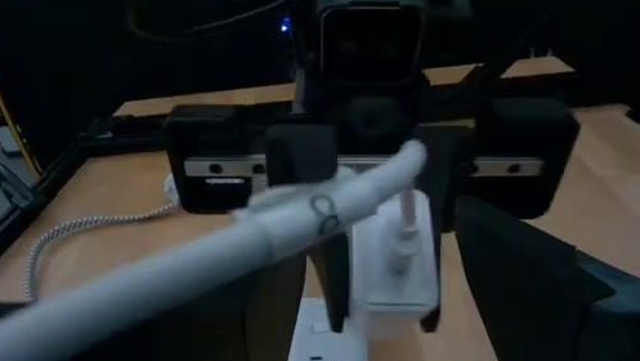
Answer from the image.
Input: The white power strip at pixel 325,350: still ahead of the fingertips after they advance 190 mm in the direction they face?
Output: No.
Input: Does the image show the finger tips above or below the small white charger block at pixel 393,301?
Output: Above.
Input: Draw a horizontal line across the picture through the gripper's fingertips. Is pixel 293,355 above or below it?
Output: Below.
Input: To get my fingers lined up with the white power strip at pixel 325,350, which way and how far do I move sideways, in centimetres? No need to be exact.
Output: 2 left
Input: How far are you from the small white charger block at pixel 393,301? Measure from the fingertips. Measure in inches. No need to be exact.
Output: 1
